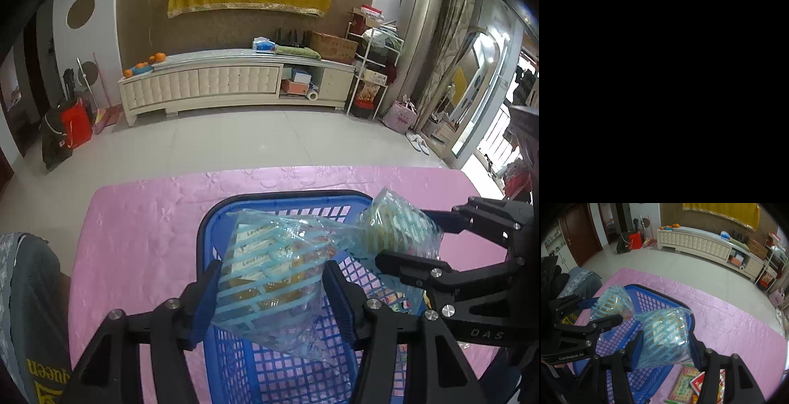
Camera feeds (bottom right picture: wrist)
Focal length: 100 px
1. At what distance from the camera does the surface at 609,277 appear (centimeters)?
111.0 cm
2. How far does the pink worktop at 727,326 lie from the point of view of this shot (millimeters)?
261 mm
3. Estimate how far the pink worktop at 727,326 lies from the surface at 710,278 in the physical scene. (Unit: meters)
0.895 m
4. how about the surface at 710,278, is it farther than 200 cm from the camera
nope
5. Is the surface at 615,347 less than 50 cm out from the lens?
yep
